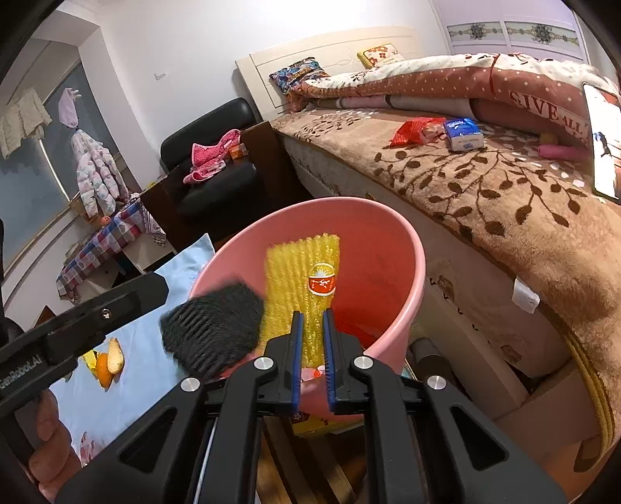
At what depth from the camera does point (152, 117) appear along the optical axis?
142.9 centimetres

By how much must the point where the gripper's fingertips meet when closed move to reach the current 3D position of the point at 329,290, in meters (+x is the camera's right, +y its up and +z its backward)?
(0.009, 0.018, 0.000)

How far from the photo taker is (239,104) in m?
1.526

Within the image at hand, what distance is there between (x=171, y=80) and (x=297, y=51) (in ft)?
3.491

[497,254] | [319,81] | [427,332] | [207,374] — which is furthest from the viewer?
[319,81]

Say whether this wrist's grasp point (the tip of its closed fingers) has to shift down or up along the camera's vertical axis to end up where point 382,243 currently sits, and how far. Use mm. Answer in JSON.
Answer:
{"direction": "up", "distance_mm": 49}

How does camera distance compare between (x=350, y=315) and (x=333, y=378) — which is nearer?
(x=333, y=378)

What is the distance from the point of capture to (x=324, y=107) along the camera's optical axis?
1.127m

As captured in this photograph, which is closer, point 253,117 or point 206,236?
point 206,236

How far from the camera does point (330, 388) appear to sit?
7.1 centimetres

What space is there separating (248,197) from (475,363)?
4.434ft

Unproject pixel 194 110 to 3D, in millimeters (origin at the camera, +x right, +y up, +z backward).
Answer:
(-967, 1199, -1534)

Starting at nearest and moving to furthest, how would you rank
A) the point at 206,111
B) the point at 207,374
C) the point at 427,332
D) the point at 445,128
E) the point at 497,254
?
1. the point at 207,374
2. the point at 497,254
3. the point at 445,128
4. the point at 427,332
5. the point at 206,111

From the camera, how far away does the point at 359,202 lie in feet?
0.806

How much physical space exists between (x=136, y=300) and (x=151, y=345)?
0.708 ft

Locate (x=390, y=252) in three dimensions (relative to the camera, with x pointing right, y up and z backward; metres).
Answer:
(0.082, 0.003, -0.242)

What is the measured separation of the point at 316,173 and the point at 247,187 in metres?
0.582

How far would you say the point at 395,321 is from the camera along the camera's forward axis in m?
0.129

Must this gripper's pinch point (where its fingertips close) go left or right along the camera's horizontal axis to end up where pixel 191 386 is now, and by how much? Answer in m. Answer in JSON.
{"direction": "left", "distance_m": 0.040}

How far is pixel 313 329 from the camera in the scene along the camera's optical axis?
122mm

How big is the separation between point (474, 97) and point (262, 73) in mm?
1731

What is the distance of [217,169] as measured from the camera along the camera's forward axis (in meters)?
1.381

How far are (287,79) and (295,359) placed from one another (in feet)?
6.251

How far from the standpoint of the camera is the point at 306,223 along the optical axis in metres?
0.290

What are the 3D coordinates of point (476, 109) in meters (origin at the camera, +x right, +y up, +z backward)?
(0.325, 0.287, -0.319)

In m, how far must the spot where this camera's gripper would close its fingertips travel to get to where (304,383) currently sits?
0.035

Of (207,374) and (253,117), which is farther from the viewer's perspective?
(253,117)
